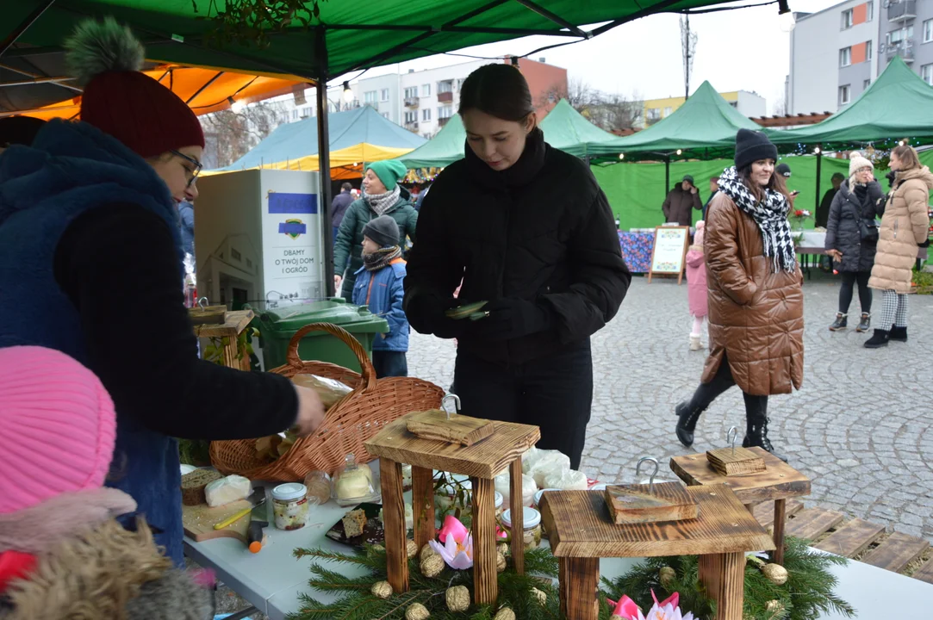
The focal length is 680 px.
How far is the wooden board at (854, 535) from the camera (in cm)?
191.2
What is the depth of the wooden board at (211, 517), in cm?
164.6
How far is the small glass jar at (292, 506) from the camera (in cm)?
161.7
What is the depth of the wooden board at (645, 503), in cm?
108.7
